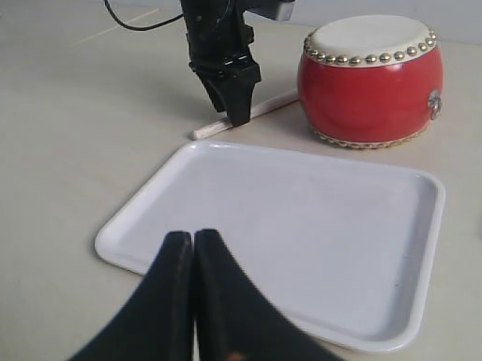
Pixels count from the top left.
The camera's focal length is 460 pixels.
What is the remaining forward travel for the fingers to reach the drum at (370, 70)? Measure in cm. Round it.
32
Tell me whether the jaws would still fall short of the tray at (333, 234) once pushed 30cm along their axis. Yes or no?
No.
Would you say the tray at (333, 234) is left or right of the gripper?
right
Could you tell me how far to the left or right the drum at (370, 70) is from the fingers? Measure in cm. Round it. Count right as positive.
17
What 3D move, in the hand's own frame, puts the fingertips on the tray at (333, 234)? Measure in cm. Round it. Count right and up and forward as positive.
12, -14, 23
